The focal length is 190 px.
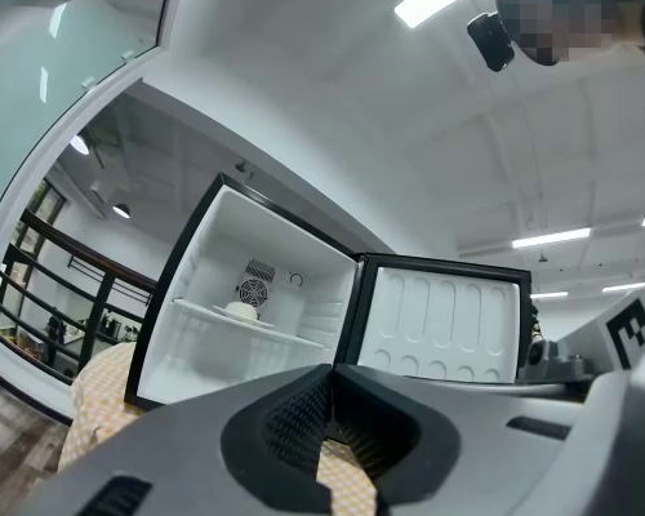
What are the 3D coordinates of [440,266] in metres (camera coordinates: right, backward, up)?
(0.279, -0.419, -0.017)

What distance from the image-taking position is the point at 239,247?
1.837ft

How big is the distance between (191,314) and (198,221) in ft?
0.909

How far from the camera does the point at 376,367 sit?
379mm

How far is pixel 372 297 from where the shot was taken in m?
0.445

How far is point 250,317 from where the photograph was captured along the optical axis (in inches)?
16.88

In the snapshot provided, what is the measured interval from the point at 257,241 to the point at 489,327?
62.6 cm

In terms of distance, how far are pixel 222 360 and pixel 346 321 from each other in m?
0.363

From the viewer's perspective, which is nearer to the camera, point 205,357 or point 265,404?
point 265,404

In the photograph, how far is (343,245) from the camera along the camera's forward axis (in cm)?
51.3

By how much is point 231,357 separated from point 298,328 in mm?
223

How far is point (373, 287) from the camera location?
1.499 ft

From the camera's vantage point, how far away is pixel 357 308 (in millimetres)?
441

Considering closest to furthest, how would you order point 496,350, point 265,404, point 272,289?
1. point 265,404
2. point 496,350
3. point 272,289

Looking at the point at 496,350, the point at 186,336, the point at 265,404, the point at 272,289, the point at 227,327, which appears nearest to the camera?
the point at 265,404

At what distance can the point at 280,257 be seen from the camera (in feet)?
2.019

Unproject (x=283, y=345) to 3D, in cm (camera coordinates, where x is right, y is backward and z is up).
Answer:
(-12.6, -57.8, -27.7)

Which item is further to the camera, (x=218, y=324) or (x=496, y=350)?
(x=218, y=324)

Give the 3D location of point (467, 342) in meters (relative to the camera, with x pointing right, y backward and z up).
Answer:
(0.307, -0.331, -0.175)

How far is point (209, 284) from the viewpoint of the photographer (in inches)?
19.40

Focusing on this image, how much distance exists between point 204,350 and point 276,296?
0.263 meters

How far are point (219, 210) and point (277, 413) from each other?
46.5 cm

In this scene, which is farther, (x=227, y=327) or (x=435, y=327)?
(x=227, y=327)
